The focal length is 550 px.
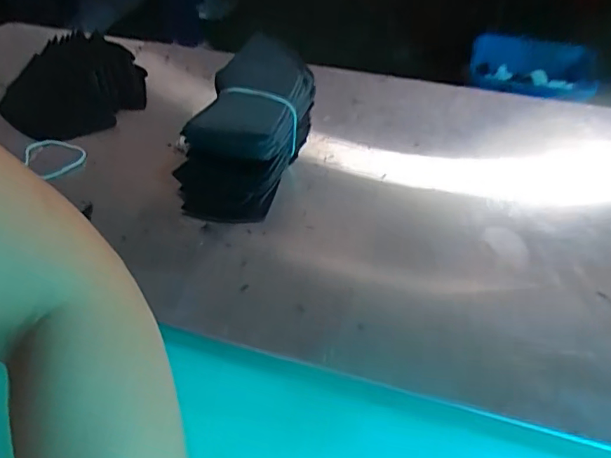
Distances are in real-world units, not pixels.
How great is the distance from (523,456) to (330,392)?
126mm

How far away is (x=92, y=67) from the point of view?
1.830 ft

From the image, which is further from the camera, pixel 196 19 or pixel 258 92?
pixel 196 19

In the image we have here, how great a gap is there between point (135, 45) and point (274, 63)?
240 mm

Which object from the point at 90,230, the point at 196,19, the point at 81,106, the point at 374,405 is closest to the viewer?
the point at 90,230

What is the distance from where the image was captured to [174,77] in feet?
1.95

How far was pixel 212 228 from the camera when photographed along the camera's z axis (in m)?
0.45

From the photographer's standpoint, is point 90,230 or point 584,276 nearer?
point 90,230

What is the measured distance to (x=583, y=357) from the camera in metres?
0.37

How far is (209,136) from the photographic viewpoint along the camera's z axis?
0.42 meters

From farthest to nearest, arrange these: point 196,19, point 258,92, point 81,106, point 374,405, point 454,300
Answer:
point 196,19
point 81,106
point 258,92
point 454,300
point 374,405

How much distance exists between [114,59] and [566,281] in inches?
18.54

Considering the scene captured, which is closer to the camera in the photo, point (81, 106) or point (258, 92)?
point (258, 92)

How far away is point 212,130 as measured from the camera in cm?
42.1

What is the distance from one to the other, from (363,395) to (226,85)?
0.892 ft

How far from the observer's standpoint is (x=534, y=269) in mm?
408

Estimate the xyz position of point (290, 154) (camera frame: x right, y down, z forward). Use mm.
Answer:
(-13, -64, 479)

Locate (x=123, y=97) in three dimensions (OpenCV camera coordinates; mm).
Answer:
(-185, -135, 562)

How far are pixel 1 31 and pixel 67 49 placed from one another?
18.6 cm

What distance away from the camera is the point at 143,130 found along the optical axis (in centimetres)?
53.4

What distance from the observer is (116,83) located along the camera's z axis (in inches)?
22.12

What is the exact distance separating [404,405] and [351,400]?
3.4 cm

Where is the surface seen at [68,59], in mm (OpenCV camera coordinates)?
(-242, -173, 562)
